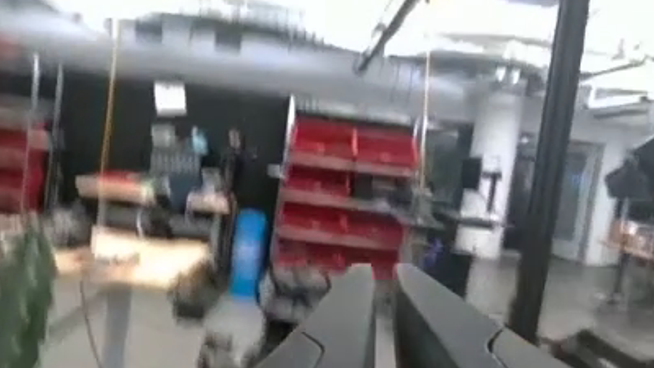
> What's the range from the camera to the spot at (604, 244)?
498.6 cm
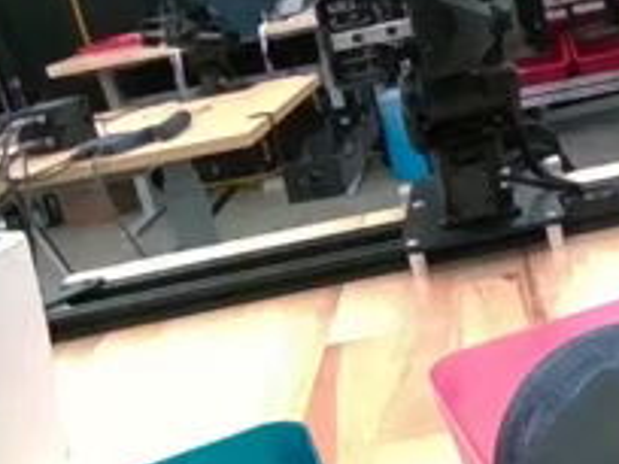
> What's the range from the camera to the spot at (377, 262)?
78.6 cm
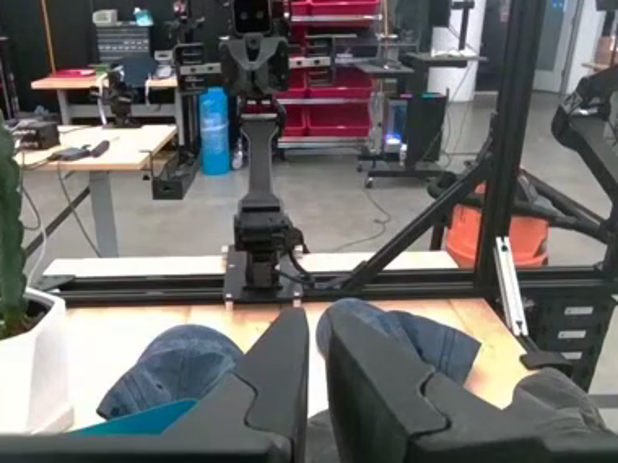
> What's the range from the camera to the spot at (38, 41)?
418.5 cm
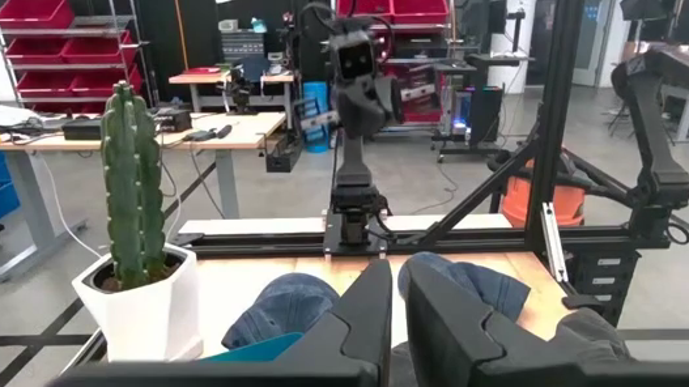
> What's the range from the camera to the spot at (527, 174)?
90.8 cm
